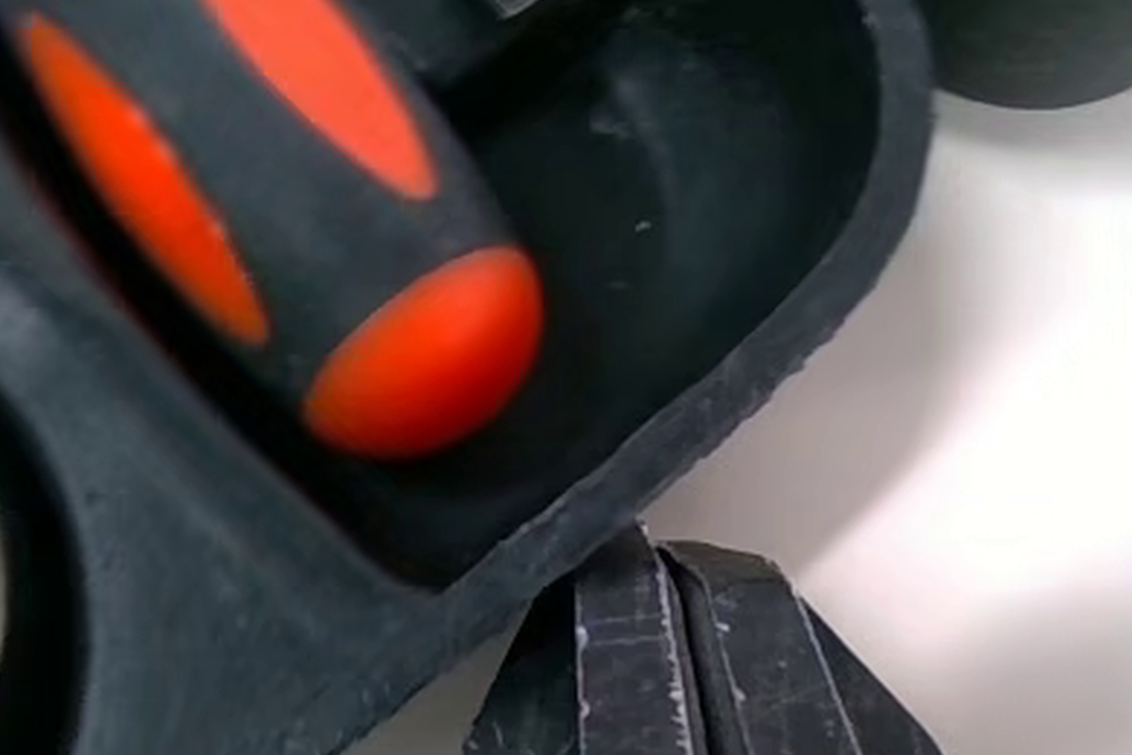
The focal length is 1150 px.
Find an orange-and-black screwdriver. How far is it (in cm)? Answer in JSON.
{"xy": [283, 169], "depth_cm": 9.4}
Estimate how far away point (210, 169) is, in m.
0.094
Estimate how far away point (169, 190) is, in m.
0.094
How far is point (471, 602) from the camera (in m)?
0.082
